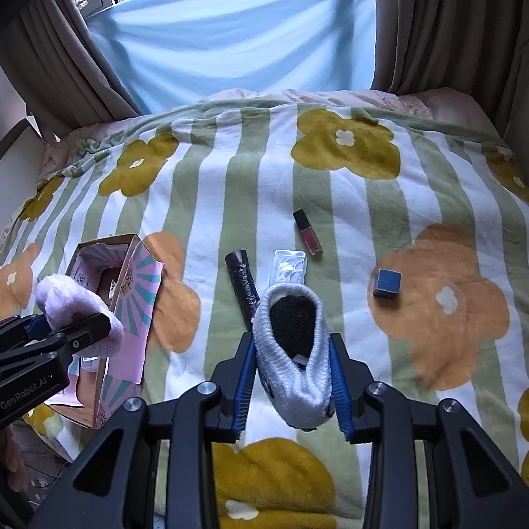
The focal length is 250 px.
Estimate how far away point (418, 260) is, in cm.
39.7
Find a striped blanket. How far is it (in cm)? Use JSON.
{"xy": [435, 202], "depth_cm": 39.3}
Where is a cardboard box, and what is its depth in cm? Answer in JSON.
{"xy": [116, 267], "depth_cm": 43.8}
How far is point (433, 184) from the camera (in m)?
0.411
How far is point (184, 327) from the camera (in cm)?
38.6
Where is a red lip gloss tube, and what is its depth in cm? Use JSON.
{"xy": [313, 245], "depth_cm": 41.8}
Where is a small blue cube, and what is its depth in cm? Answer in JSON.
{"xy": [387, 280], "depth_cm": 37.0}
